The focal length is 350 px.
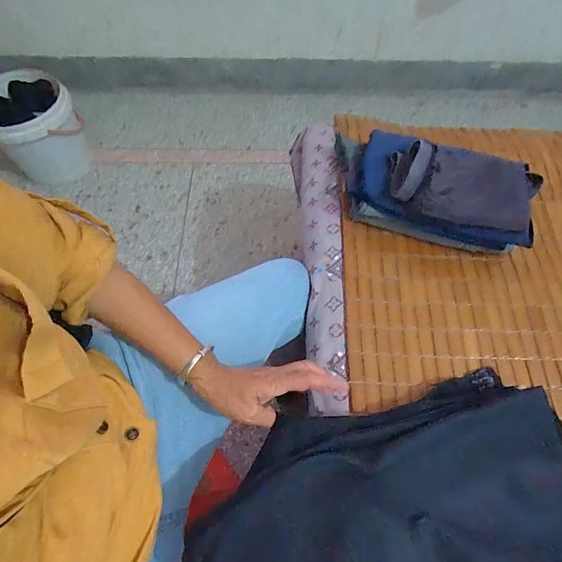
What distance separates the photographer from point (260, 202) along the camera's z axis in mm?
1267

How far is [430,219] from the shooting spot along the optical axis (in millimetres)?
549

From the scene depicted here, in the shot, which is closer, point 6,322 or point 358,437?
point 6,322

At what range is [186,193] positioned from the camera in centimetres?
126.2

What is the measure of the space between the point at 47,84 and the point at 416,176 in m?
1.29

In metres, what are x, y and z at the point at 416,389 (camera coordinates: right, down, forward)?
(0.189, 0.150, 0.488)

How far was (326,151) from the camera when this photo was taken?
67.6 cm

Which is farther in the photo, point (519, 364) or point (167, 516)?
point (519, 364)

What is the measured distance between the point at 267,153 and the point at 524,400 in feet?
3.90

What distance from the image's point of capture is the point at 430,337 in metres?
0.52

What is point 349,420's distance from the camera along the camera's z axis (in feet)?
1.36

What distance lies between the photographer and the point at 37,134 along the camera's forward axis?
42.91 inches

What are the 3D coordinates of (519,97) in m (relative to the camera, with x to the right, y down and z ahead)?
(1.028, -0.792, 1.517)

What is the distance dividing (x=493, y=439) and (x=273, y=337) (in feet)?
1.00

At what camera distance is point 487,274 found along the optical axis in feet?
1.87

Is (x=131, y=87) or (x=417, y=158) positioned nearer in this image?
(x=417, y=158)

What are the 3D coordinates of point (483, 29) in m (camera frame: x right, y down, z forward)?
(0.753, -0.936, 1.306)

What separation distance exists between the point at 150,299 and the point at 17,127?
3.490 feet

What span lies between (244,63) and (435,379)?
148.7 cm

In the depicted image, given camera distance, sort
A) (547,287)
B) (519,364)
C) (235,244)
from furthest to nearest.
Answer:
(235,244), (547,287), (519,364)

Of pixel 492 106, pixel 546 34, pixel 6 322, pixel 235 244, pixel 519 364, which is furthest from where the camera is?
pixel 492 106

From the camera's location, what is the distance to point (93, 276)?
336 millimetres

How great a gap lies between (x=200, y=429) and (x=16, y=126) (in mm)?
1144
